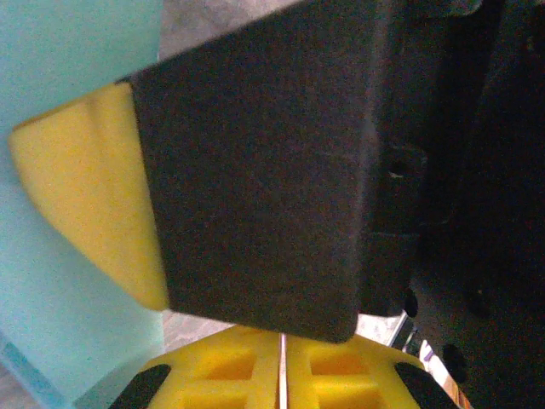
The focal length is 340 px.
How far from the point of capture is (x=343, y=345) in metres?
0.071

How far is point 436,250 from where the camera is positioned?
2.52 inches

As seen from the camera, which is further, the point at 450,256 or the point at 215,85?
the point at 450,256

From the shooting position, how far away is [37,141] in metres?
0.051

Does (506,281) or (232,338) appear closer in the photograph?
(506,281)

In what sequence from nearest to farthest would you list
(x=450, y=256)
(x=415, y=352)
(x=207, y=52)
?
(x=207, y=52) < (x=450, y=256) < (x=415, y=352)

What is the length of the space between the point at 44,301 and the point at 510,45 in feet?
0.331

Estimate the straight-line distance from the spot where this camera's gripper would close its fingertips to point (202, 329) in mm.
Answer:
37

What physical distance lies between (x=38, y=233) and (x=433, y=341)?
87 millimetres

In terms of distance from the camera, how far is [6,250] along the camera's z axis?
68mm

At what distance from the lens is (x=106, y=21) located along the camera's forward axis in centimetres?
7.4

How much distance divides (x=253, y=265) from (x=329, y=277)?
0.012 m

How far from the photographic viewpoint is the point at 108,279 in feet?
0.284

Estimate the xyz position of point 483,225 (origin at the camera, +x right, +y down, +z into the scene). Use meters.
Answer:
(0.033, 0.003, 0.053)

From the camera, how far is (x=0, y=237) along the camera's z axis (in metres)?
0.067

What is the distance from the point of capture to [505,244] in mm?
49

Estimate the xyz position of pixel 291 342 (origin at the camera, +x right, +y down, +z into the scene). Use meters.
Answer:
(0.003, 0.030, 0.073)

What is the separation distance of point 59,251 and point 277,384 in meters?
0.057

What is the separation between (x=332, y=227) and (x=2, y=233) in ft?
0.219

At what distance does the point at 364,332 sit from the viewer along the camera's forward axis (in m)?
0.246

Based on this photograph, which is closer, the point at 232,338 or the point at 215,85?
the point at 215,85

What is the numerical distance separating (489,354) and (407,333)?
302 mm

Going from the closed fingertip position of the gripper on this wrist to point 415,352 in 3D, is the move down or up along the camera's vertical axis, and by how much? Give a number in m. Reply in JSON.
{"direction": "down", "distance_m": 0.113}

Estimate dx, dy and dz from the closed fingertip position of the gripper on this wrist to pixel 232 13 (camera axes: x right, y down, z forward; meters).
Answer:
(-0.014, -0.093, 0.007)

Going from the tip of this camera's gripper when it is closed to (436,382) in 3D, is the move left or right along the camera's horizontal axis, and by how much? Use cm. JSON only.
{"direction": "right", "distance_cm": 2.7}

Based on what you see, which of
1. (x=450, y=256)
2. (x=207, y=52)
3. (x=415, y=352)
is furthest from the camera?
(x=415, y=352)

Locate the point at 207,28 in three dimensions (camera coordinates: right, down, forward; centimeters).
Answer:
(-2.0, -5.0, 9.4)
